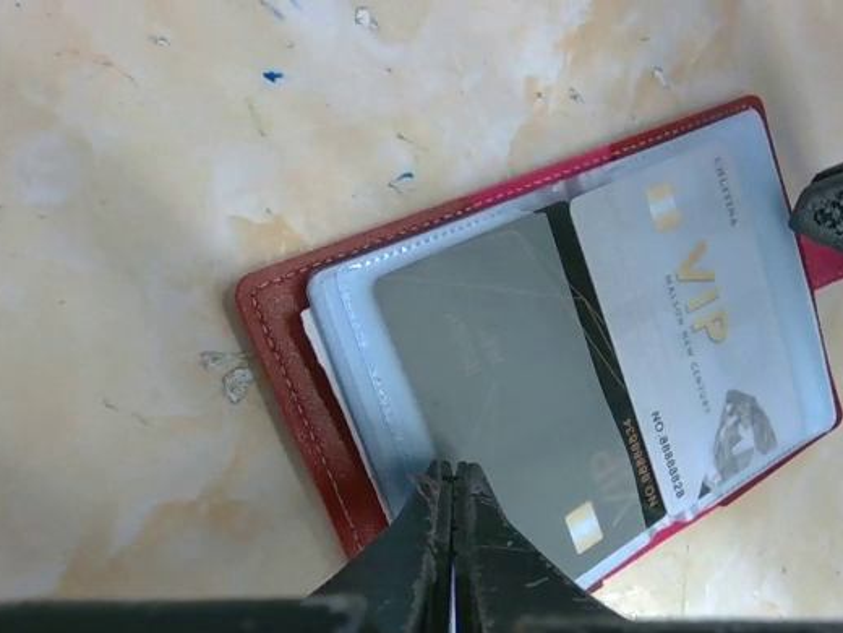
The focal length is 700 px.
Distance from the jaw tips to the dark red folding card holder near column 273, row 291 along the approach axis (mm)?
26

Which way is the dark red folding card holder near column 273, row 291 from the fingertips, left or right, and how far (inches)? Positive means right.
-1.5

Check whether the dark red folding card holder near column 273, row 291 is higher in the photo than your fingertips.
yes

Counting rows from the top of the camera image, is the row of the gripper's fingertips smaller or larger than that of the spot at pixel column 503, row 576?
smaller

